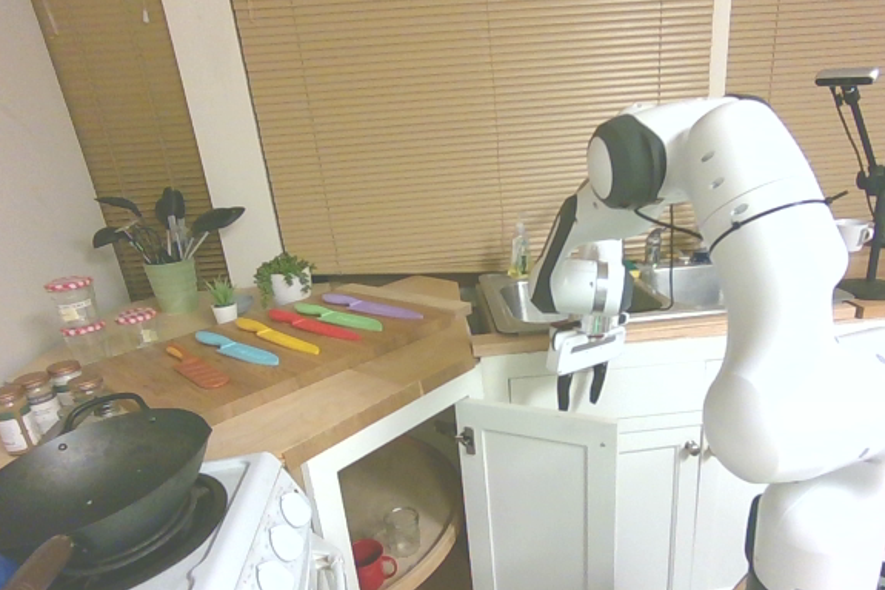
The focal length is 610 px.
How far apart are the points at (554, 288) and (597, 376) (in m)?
0.299
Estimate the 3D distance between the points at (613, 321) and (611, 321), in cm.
0.7
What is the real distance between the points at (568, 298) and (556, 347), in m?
0.132
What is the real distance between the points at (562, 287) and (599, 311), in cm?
8.2
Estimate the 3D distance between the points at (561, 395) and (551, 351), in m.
0.112
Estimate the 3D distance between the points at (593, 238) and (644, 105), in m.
0.199
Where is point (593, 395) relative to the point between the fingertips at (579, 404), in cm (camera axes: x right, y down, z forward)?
3.2, -1.8, 1.9
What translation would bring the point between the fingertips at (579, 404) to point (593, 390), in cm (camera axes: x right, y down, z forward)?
3.1, -2.8, 1.7
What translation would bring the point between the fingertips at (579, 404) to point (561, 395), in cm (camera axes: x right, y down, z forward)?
-4.3, -2.2, -4.0
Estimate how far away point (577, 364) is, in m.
1.177
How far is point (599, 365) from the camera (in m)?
1.245
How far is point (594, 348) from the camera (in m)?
1.197
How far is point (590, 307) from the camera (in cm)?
104.4
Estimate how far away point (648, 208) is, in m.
0.818
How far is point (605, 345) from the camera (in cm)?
121.7
